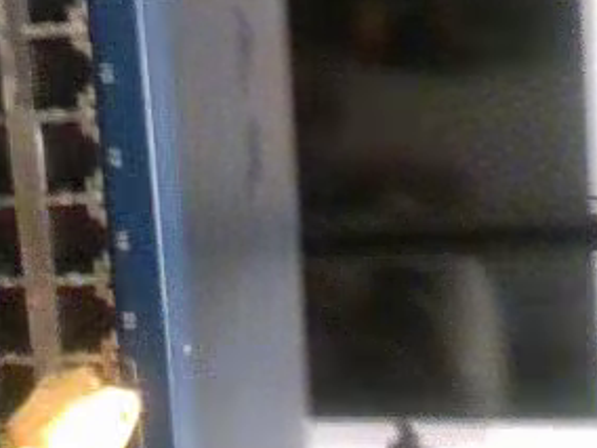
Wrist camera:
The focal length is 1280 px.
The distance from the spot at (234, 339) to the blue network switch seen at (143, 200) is 2.9 inches.
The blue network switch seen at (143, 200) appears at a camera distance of 8.4 inches.
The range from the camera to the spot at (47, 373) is 8.8 inches.
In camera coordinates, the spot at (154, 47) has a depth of 8.3 inches.
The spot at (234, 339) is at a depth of 11.1 inches.
